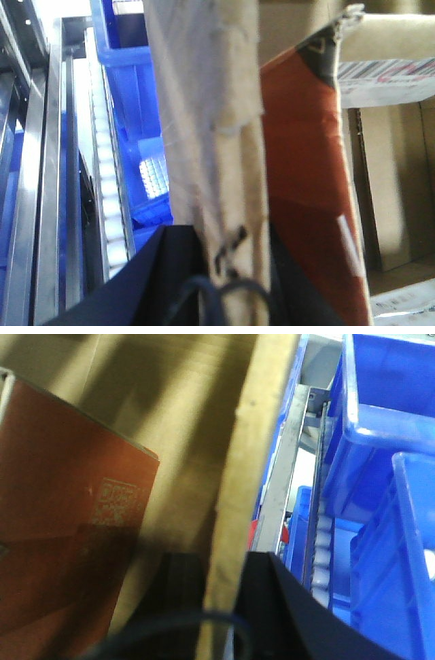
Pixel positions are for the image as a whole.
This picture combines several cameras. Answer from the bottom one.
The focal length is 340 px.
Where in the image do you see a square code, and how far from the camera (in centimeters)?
[116,501], 20.7 centimeters

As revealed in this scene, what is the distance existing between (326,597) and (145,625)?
0.446 metres

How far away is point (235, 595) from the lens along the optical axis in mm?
82

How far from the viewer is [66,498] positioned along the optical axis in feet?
0.525

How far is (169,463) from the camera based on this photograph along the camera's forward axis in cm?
25.8

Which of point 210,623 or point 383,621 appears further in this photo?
point 383,621

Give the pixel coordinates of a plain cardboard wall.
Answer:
(249, 455)

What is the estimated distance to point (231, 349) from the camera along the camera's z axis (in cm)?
27.1

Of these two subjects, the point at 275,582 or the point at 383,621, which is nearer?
the point at 275,582

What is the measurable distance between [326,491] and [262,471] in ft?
1.687

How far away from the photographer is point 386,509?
0.407 meters

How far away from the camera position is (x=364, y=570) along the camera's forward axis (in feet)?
1.424

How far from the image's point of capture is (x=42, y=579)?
0.159 metres

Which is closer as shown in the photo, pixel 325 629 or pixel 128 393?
pixel 325 629

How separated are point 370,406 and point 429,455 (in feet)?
1.374

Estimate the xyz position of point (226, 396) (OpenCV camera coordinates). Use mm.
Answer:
(8, -71, 266)

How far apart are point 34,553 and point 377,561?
0.372 m

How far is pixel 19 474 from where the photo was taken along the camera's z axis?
12.7 centimetres

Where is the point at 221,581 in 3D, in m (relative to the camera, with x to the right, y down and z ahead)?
(0.001, 0.023, 0.080)
